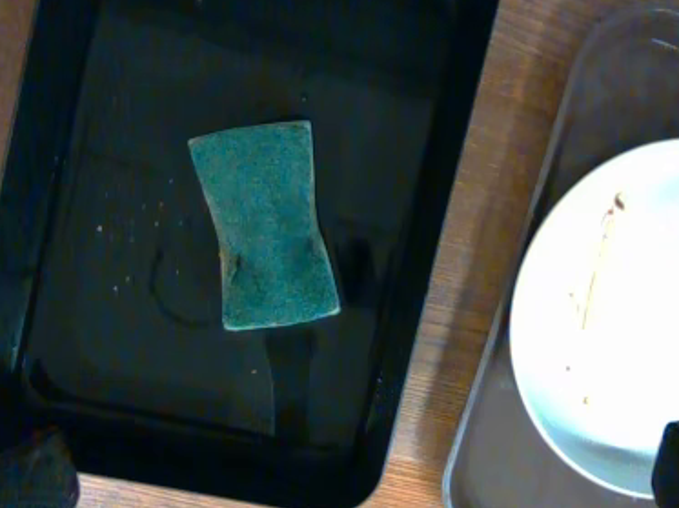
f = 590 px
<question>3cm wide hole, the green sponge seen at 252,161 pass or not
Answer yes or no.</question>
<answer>No.</answer>
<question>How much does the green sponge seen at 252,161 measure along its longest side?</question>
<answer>8.9cm.</answer>
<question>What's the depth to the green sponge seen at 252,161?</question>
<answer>26.2cm.</answer>
